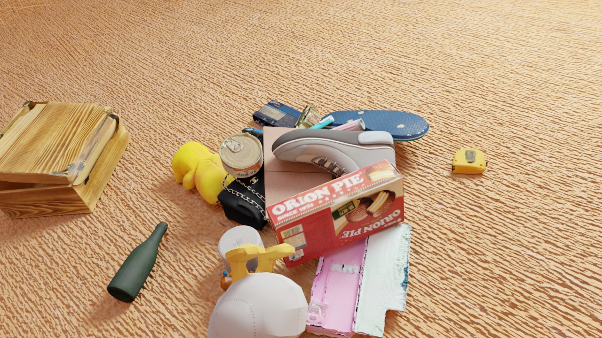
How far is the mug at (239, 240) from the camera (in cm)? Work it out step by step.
Edge pixels: (248, 226), (248, 271)
Real size across the line of sight ≈ 8.5 cm
Size in the image = 271 - 226 = 45 px
Focal length ≈ 430 px
Distance = focal length * real size / size in the image = 430 * 8.5 / 45 = 81.2 cm
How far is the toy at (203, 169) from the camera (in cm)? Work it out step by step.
Edge pixels: (172, 158), (223, 188)
Real size across the line of sight ≈ 13.5 cm
Size in the image = sqrt((223 - 172)^2 + (188 - 158)^2) = 59 px
Distance = focal length * real size / size in the image = 430 * 13.5 / 59 = 98.4 cm
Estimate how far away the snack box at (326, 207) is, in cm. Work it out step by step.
Edge pixels: (275, 237), (402, 185)
Real size across the line of sight ≈ 24.2 cm
Size in the image = sqrt((402 - 275)^2 + (237 - 185)^2) = 137 px
Distance = focal length * real size / size in the image = 430 * 24.2 / 137 = 76.0 cm
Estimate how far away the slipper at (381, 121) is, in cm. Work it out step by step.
Edge pixels: (327, 126), (428, 126)
Real size across the line of sight ≈ 23.7 cm
Size in the image = 428 - 327 = 101 px
Distance = focal length * real size / size in the image = 430 * 23.7 / 101 = 100.9 cm
